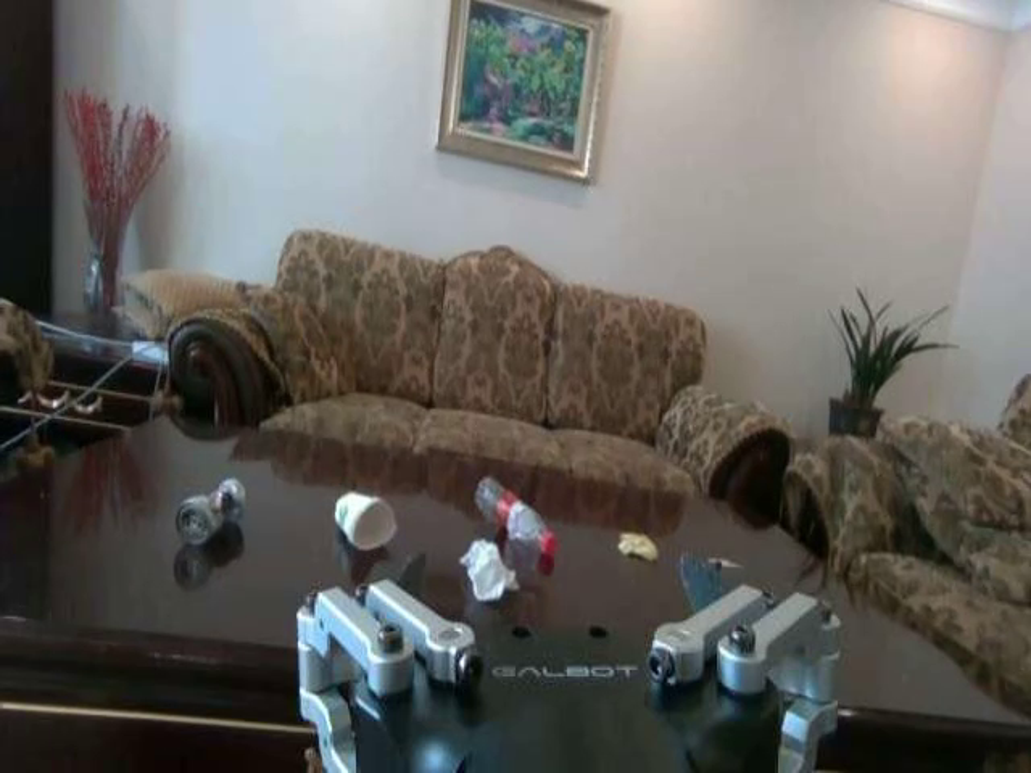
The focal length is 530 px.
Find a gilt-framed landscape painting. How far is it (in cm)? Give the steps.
Location: (524, 57)
Edges: (444, 77), (600, 93)
Span in the image = sqrt((600 - 444)**2 + (93 - 77)**2) = 157 px
Actual span ~ 80.6 cm
Depth = focal length * actual span / span in the image = 530 * 80.6 / 157 = 272.1 cm
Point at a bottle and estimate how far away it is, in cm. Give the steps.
Location: (503, 508)
Edges: (477, 488), (555, 551)
Span in the image = sqrt((555 - 477)**2 + (551 - 488)**2) = 100 px
Actual span ~ 20.4 cm
Depth = focal length * actual span / span in the image = 530 * 20.4 / 100 = 108.1 cm
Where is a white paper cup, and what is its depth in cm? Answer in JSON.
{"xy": [363, 516], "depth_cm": 90.9}
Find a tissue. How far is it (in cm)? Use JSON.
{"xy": [492, 578], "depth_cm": 84.6}
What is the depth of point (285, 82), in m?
2.61
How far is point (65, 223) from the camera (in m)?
2.58
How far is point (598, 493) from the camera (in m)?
1.45
